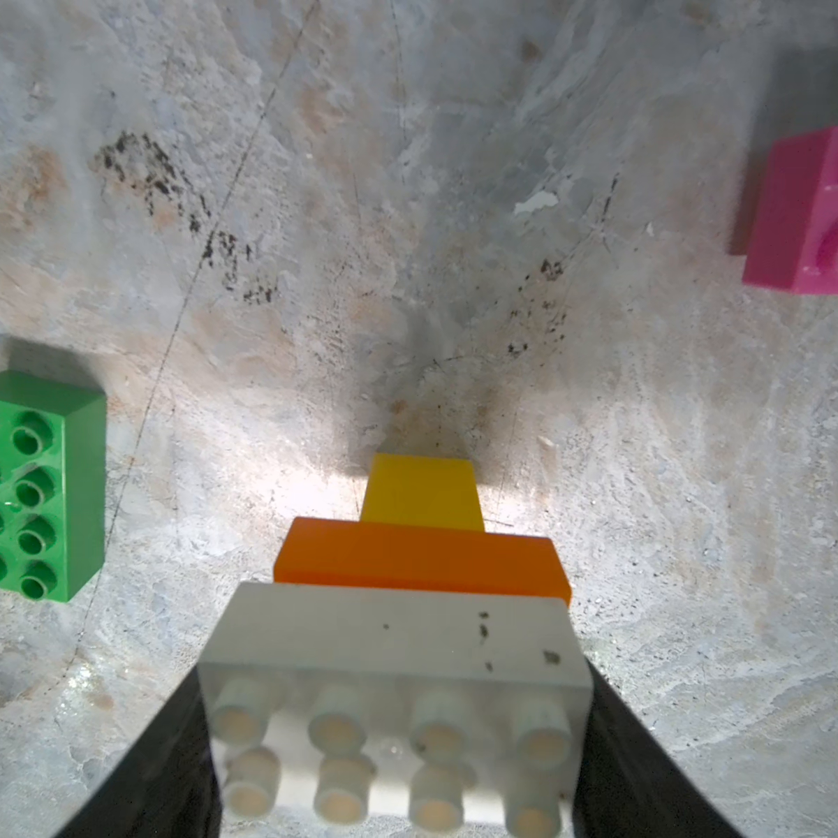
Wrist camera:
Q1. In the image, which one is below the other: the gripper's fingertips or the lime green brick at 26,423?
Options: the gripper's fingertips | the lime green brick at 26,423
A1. the gripper's fingertips

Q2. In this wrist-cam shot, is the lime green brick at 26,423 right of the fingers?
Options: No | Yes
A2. No

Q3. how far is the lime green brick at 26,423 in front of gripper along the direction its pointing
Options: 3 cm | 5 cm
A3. 5 cm

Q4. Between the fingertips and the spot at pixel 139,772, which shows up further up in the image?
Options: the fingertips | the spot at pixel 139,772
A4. the fingertips

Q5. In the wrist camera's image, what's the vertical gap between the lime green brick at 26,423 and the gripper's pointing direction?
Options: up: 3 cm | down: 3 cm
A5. up: 3 cm

